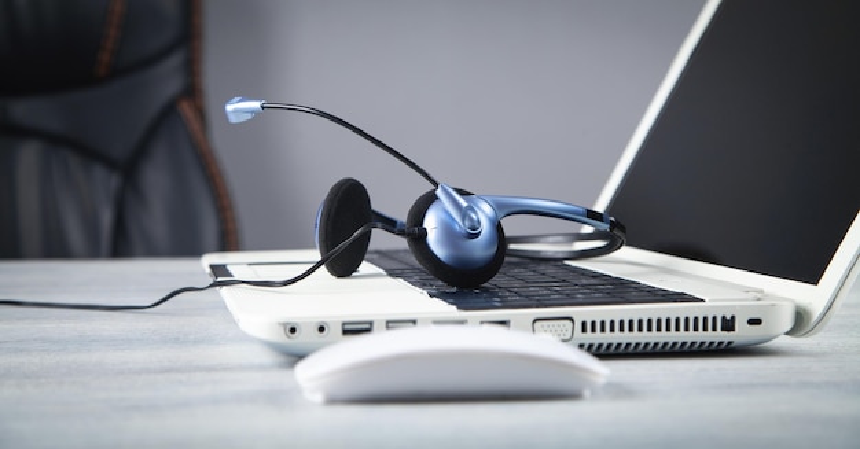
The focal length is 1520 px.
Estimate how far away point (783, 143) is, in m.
0.800
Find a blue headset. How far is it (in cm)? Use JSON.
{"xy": [438, 221], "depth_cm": 72.5}
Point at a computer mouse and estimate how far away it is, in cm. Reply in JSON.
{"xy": [448, 367], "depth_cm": 57.7}
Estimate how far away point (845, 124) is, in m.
0.753
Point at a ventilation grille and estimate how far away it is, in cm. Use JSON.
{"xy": [661, 324], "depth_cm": 66.8}
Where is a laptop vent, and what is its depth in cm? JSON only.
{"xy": [653, 346], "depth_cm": 67.6}
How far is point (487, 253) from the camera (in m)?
0.716
